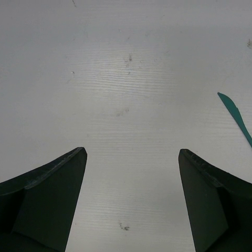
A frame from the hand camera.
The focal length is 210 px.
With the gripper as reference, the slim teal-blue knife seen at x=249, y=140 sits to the right.
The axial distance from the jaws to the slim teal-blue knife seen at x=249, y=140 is 109 millimetres.
